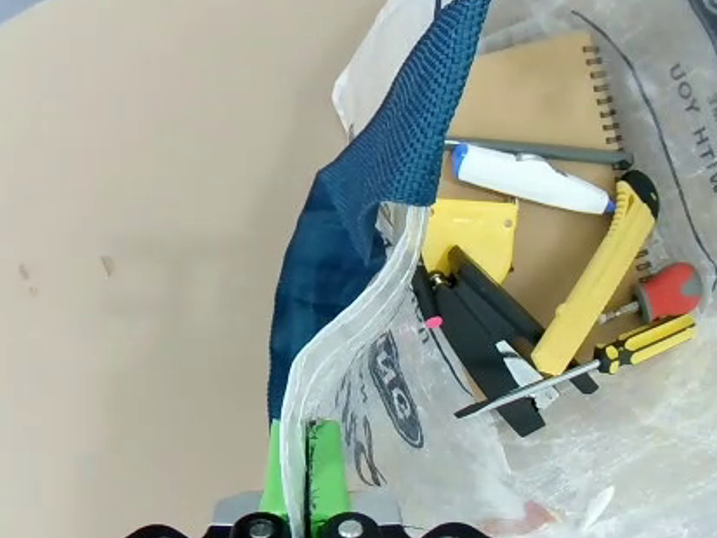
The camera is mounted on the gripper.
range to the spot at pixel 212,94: 38 cm
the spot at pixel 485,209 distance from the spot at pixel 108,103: 25 cm
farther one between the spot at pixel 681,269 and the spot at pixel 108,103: the spot at pixel 108,103
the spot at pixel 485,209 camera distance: 34 cm
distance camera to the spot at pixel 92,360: 38 cm
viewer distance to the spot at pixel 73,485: 38 cm
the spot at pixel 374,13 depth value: 39 cm
